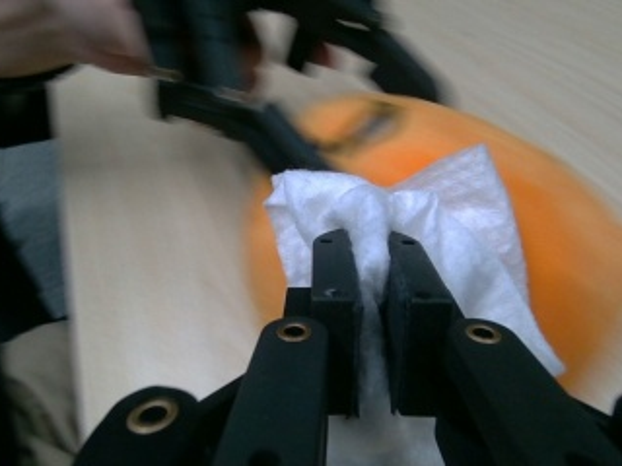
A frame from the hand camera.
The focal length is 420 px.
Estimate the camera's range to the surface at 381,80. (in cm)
approximately 18.4cm

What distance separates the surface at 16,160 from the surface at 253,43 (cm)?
approximately 166.6cm

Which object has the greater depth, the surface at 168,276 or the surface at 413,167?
the surface at 168,276

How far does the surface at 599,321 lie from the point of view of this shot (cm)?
approximately 11.4cm

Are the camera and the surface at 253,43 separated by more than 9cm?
yes

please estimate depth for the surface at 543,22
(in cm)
approximately 35.3cm

